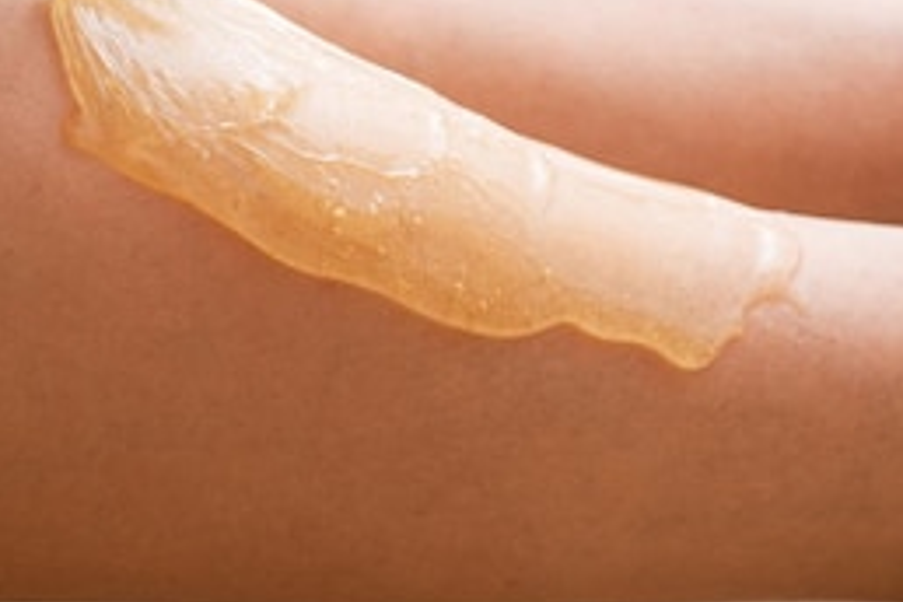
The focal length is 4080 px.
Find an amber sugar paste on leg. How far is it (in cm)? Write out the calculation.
Pixel: (390, 173)
Edges: (54, 26), (747, 313)
Size in pixels = √((747 - 54)² + (313 - 26)²) = 750 px
Actual size ≈ 12.6 cm
Depth = focal length × actual size / size in pixels = 4080 × 12.6 / 750 = 68.5 cm
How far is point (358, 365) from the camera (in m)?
0.672
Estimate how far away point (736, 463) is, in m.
0.697
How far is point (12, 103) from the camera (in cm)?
65.9
